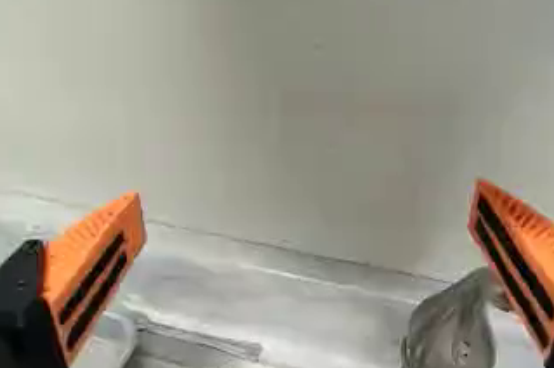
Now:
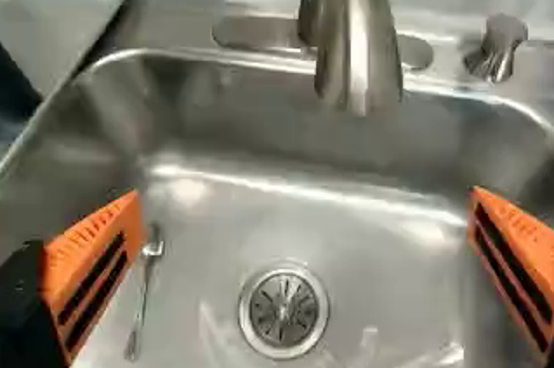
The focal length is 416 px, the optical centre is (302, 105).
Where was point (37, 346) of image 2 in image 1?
on the gripper
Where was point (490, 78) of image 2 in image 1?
out of view
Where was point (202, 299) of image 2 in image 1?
out of view
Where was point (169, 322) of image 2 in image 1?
out of view
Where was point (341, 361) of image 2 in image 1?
out of view
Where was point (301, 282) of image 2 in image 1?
out of view
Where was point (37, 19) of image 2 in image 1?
out of view
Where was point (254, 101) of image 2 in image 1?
out of view
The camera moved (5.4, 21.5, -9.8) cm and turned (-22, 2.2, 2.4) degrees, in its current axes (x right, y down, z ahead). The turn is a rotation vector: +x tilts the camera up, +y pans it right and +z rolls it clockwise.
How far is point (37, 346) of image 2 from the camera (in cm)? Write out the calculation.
Same point in image 1: it moves with the camera, so can't triangulate
Depth by eye ~ 11.3 cm
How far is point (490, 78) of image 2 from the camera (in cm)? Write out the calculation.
Same point in image 1: out of view, so can't triangulate
Depth by eye ~ 46.3 cm
